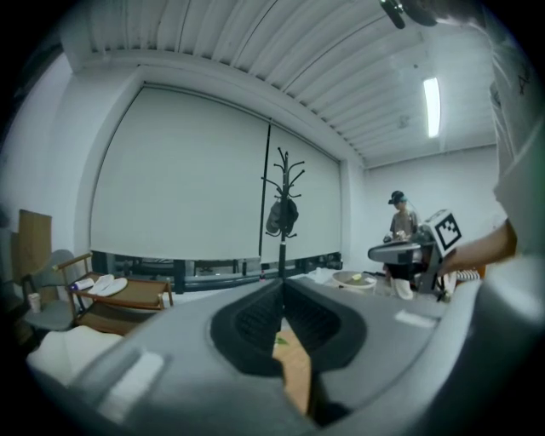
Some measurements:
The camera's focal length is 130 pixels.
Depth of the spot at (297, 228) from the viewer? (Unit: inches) 69.4
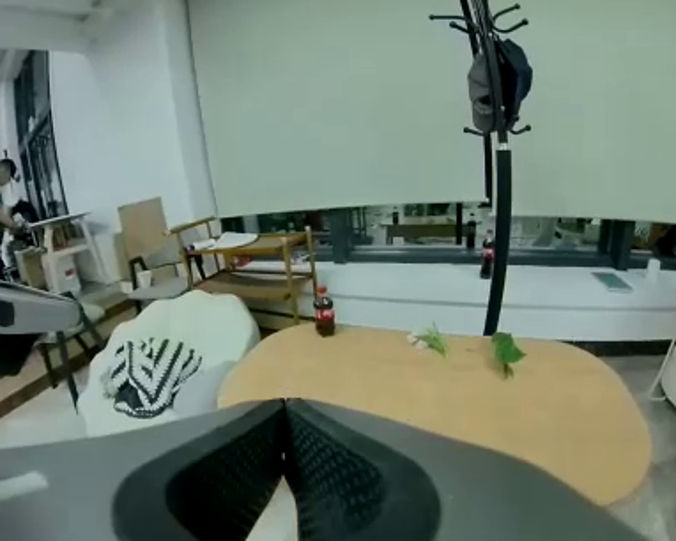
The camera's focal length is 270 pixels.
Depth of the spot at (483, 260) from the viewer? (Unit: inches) 50.8
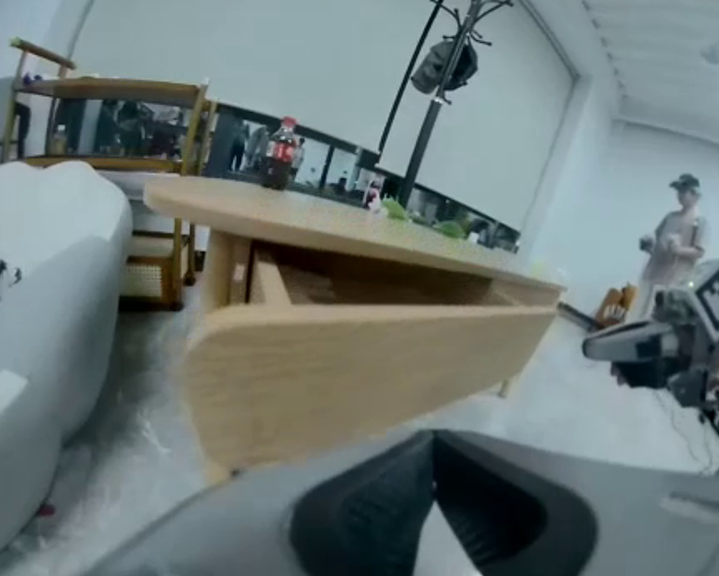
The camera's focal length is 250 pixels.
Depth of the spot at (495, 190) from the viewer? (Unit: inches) 73.9
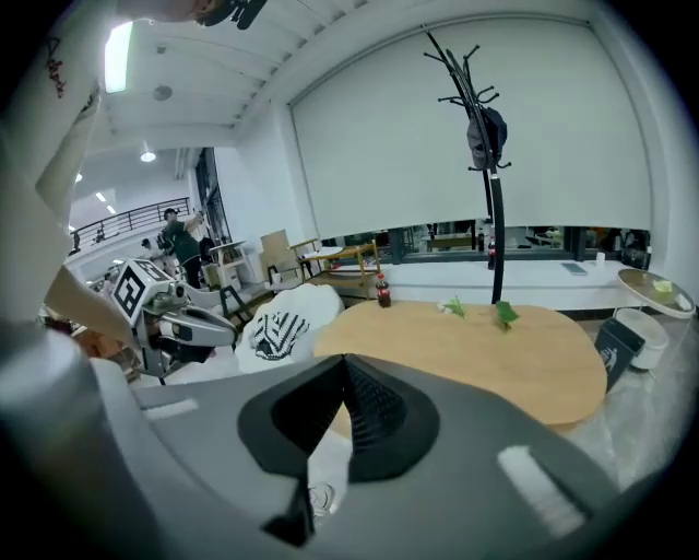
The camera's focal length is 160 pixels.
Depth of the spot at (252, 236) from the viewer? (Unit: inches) 102.3
